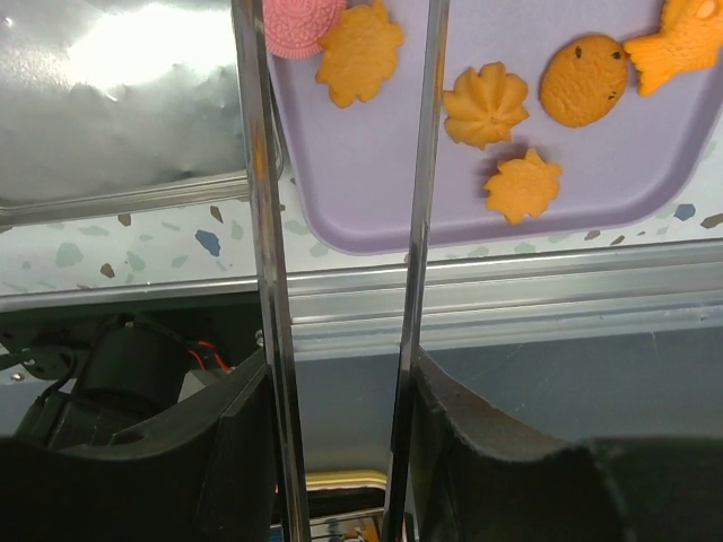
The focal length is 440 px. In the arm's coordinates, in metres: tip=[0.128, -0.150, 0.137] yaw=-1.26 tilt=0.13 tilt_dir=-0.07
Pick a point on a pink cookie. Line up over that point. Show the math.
Pink cookie: at (295, 23)
Going straight down, the gripper lands at: (340, 169)
Offset right in the image ≈ -0.017 m
Offset up in the image ≈ 0.075 m
Image right, in the arm's axes = (cos(yaw), sin(yaw)) = (cos(-1.26), sin(-1.26)) = (0.306, -0.952)
Image up, in the arm's axes = (-sin(yaw), cos(yaw)) = (0.952, 0.306)
Move = offset right × image right + offset up × image up = -0.017 × (0.306, -0.952) + 0.075 × (0.952, 0.306) = (0.066, 0.039) m
Goal = tip + move = (0.128, -0.150) + (0.066, 0.039) = (0.194, -0.111) m
Distance to move = √(0.066² + 0.039²) = 0.077 m
Already lined up (within 0.02 m)? 0.077 ≥ 0.02, so no
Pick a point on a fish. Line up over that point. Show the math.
Fish: at (686, 44)
Going straight down, the gripper lands at: (340, 169)
Offset right in the image ≈ 0.156 m
Offset up in the image ≈ 0.067 m
Image right, in the arm's axes = (cos(yaw), sin(yaw)) = (cos(-1.26), sin(-1.26)) = (0.306, -0.952)
Image up, in the arm's axes = (-sin(yaw), cos(yaw)) = (0.952, 0.306)
Move = offset right × image right + offset up × image up = 0.156 × (0.306, -0.952) + 0.067 × (0.952, 0.306) = (0.112, -0.128) m
Goal = tip + move = (0.128, -0.150) + (0.112, -0.128) = (0.240, -0.278) m
Distance to move = √(0.112² + (-0.128)²) = 0.170 m
Already lined up (within 0.02 m)? 0.170 ≥ 0.02, so no
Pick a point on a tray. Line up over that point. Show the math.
Tray: at (628, 163)
Going straight down, the gripper lands at: (340, 169)
Offset right in the image ≈ 0.165 m
Offset up in the image ≈ 0.003 m
Image right, in the arm's axes = (cos(yaw), sin(yaw)) = (cos(-1.26), sin(-1.26)) = (0.306, -0.952)
Image up, in the arm's axes = (-sin(yaw), cos(yaw)) = (0.952, 0.306)
Move = offset right × image right + offset up × image up = 0.165 × (0.306, -0.952) + 0.003 × (0.952, 0.306) = (0.053, -0.156) m
Goal = tip + move = (0.128, -0.150) + (0.053, -0.156) = (0.181, -0.306) m
Distance to move = √(0.053² + (-0.156)²) = 0.165 m
Already lined up (within 0.02 m)? 0.165 ≥ 0.02, so no
